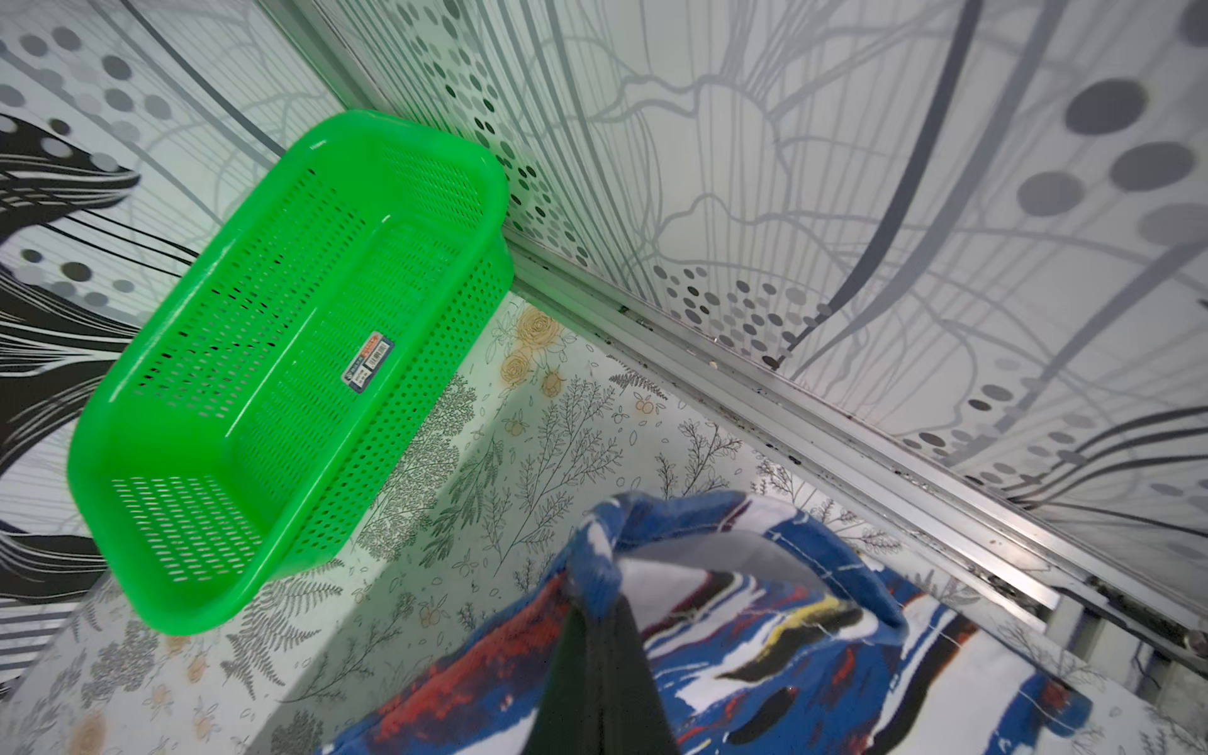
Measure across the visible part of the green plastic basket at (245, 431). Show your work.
Physical span ≈ 25.0 cm
Opposite edges: (180, 281), (402, 452)
Span in the image = √((402 − 180)² + (452 − 281)²) = 280 px
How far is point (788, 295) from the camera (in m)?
0.263
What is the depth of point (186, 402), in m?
0.395
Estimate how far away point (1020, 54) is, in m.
0.110
